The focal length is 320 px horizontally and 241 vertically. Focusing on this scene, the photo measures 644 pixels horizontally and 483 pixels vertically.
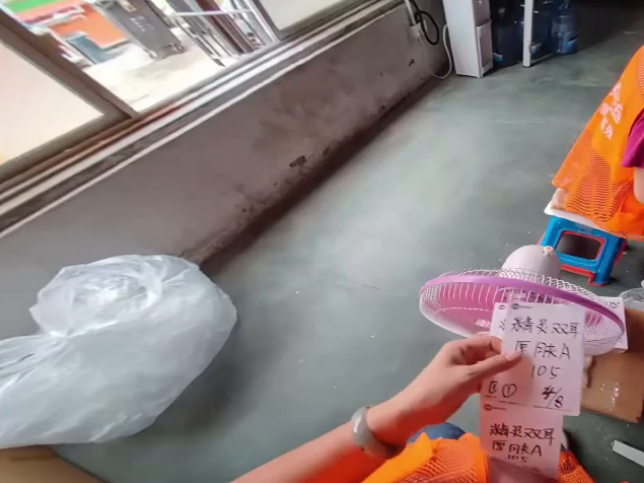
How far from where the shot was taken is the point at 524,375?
9.58 inches

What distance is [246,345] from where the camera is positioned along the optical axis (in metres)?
1.76

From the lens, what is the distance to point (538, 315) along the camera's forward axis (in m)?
0.26

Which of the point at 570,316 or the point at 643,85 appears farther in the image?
the point at 643,85

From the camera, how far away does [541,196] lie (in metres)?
1.52

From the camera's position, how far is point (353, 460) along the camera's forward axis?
0.26m

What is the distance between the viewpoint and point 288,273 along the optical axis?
2.13m

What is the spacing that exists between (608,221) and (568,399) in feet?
2.73

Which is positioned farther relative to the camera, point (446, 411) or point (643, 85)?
point (643, 85)

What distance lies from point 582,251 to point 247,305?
180.1 cm

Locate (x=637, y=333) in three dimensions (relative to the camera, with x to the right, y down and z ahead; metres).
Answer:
(0.750, 0.308, 0.557)

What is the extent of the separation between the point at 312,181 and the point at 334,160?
0.898 ft

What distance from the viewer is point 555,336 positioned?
0.24 meters

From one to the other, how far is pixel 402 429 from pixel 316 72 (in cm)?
259.4

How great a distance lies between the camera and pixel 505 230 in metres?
1.53

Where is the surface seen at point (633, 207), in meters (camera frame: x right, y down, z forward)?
(0.783, -0.145, 0.627)

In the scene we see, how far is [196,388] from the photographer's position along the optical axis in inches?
66.88

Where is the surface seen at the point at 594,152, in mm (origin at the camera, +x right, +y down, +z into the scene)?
(653, -326, 659)

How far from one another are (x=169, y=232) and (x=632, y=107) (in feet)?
7.71

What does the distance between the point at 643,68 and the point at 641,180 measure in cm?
27.0
